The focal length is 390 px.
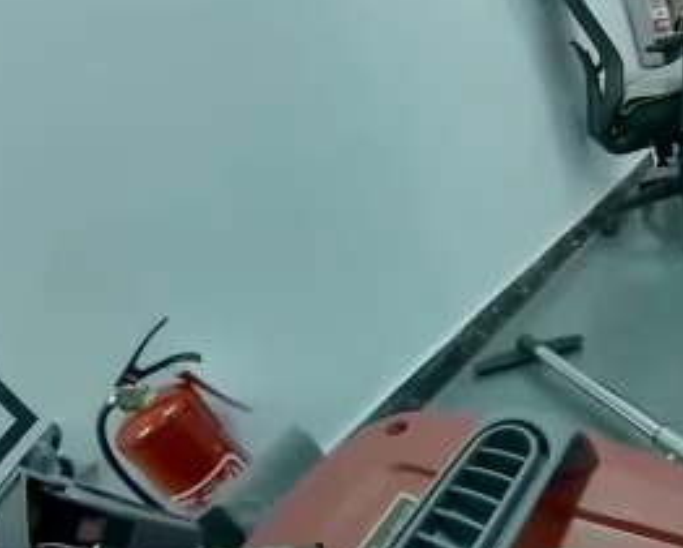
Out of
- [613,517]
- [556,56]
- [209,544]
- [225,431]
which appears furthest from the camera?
[556,56]

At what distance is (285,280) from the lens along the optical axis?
0.708 m

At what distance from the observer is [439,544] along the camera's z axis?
83 mm

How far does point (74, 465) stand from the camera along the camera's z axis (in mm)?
501

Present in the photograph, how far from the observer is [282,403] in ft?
2.283

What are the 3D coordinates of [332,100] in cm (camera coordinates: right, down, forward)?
(-2.4, -33.3, 76.0)

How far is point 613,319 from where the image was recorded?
0.839m

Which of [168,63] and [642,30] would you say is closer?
[168,63]

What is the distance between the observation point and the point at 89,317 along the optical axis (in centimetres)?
53.9

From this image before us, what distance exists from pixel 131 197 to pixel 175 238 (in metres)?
0.089

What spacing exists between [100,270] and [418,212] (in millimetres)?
620

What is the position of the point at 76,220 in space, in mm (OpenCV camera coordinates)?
(-373, -86, 535)

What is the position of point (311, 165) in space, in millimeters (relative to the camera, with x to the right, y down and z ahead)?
(-57, -198, 737)

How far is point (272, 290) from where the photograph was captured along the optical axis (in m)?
0.693

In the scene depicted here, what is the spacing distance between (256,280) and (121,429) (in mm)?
312

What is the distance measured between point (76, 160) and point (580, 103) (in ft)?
5.087

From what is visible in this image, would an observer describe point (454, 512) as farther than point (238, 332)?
No

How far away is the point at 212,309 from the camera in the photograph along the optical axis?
638 mm

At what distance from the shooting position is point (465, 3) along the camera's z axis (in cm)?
96.5

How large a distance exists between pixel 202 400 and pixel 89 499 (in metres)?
0.345

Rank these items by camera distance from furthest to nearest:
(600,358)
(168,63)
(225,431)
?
(600,358) → (168,63) → (225,431)

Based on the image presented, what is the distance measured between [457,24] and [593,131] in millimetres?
601

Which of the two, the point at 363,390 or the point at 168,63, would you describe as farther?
the point at 363,390
